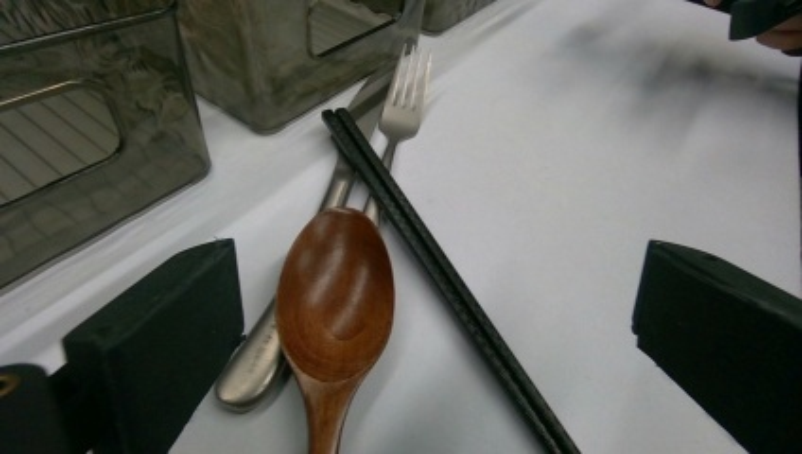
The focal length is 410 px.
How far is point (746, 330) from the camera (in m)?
0.064
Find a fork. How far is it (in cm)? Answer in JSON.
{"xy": [401, 112], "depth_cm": 24.6}
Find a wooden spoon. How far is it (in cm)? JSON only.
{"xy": [335, 296], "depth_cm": 14.5}
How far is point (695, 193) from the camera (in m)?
0.241
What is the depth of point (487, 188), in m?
0.218
